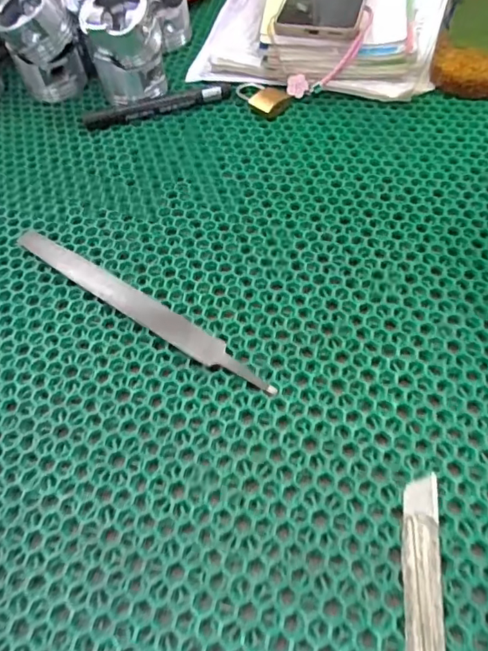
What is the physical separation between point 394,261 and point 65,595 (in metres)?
0.30

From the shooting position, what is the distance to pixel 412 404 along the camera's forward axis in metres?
0.33

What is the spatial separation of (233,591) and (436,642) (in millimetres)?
100

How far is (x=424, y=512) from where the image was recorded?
287 mm

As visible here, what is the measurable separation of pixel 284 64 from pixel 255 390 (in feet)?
1.09

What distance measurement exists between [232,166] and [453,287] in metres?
0.21

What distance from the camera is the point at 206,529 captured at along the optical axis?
294 millimetres

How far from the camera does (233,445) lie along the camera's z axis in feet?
1.05

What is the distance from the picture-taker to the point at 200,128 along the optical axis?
19.34 inches

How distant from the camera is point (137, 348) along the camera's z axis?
0.36m

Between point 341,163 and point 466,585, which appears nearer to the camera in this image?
point 466,585

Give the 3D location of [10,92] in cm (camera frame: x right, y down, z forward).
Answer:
(-24.2, -24.2, 54.6)

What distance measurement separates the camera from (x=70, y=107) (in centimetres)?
52.2

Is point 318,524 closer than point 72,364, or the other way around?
point 318,524

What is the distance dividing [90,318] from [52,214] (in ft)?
0.39

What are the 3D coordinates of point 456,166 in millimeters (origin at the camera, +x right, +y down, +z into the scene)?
(178, -133, 440)

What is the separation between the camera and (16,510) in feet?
1.01

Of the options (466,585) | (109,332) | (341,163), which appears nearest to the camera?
(466,585)

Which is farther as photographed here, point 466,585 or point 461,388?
point 461,388

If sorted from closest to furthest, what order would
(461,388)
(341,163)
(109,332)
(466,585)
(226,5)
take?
1. (466,585)
2. (461,388)
3. (109,332)
4. (341,163)
5. (226,5)

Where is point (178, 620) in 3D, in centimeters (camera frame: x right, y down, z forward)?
(-3.3, 14.9, 27.1)

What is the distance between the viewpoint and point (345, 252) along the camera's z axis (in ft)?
1.30

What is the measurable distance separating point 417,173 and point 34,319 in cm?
32.4
